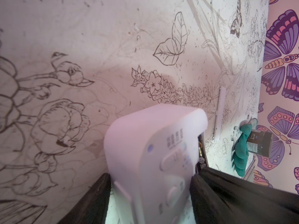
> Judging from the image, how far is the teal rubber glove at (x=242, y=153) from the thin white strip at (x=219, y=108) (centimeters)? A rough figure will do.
16 cm.
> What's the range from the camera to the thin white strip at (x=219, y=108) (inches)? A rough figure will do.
10 in.
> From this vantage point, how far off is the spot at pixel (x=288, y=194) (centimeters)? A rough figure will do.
8 cm.
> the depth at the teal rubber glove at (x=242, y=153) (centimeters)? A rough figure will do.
32 cm.
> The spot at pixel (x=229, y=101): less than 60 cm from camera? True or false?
True.
